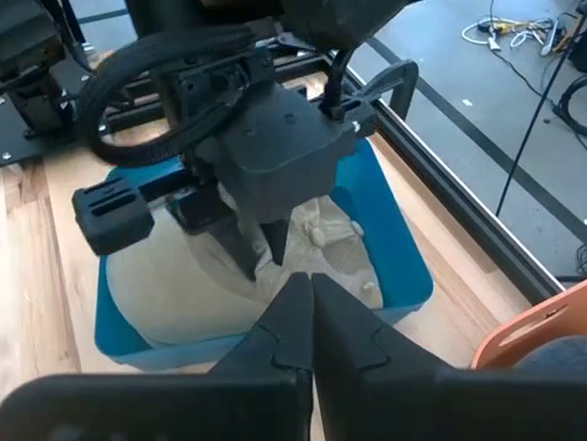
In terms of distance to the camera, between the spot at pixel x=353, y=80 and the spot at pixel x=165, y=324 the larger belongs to the spot at pixel x=353, y=80.
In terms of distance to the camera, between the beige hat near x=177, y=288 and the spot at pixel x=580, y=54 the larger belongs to the spot at pixel x=580, y=54.
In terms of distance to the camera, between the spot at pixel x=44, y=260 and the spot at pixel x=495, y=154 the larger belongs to the spot at pixel x=495, y=154.
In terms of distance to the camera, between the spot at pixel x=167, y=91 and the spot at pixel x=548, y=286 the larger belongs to the spot at pixel x=548, y=286.
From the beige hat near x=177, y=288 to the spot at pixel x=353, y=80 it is 37.0 cm.
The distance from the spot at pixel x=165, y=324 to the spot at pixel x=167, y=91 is 18.3 cm.
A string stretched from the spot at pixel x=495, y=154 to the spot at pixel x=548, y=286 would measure 146.2 cm.
